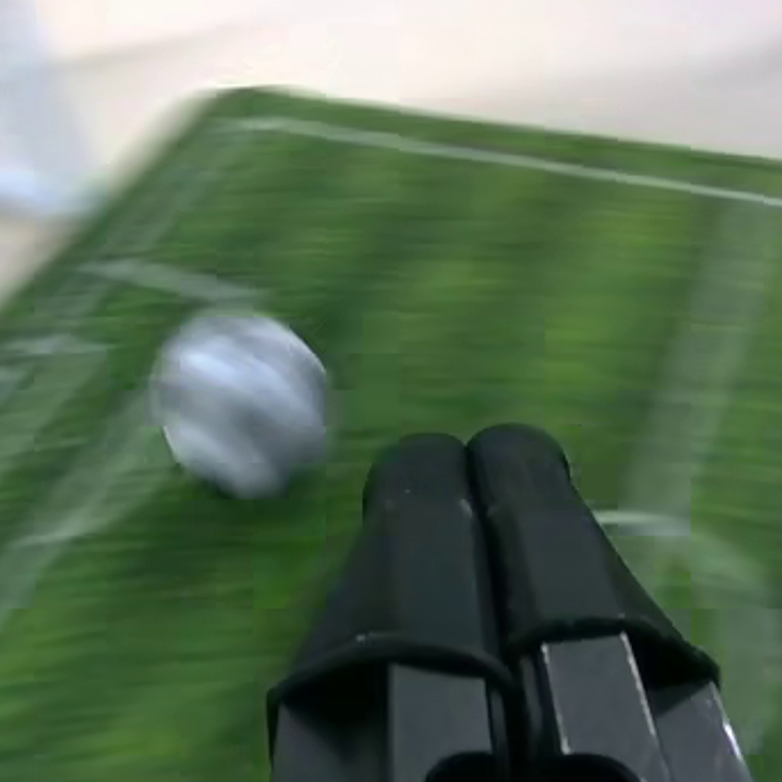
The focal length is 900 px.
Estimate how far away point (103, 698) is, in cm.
11.5
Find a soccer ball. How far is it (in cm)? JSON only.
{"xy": [240, 386], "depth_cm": 12.6}
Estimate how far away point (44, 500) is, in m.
0.139
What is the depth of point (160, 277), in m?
0.174
